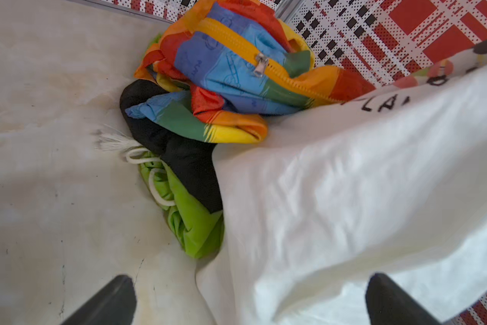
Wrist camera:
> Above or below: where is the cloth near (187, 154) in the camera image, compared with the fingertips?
above
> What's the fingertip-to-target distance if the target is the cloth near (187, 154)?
0.221 metres
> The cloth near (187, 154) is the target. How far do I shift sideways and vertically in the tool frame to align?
0.068 metres to the left, then 0.059 metres down
